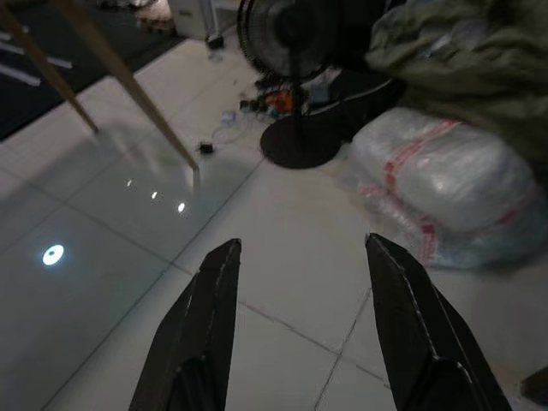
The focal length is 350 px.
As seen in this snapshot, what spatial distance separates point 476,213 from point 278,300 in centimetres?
54.3

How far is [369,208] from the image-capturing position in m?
1.095

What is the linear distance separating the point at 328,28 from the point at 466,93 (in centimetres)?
42.4

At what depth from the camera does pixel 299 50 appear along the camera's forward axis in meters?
1.049

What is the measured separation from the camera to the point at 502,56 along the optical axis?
2.709 ft

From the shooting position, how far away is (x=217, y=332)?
0.249 feet

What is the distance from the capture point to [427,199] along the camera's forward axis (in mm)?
867

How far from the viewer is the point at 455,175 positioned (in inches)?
32.86

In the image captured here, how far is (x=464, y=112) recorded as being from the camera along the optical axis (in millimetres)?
906

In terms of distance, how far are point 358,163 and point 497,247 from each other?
0.434 metres

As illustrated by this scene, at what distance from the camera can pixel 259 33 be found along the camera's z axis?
1031 mm

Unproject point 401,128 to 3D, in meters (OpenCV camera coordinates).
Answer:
(0.339, -0.205, 0.973)

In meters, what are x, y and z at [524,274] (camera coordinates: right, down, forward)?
(0.647, 0.189, 0.921)

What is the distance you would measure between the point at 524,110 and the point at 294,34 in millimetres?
631

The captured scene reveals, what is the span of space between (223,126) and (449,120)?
0.898m

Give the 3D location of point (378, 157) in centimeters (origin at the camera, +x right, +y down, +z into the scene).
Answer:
(27.6, -12.4, 97.7)

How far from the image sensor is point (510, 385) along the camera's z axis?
0.768 metres

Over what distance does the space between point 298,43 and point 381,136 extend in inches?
14.56
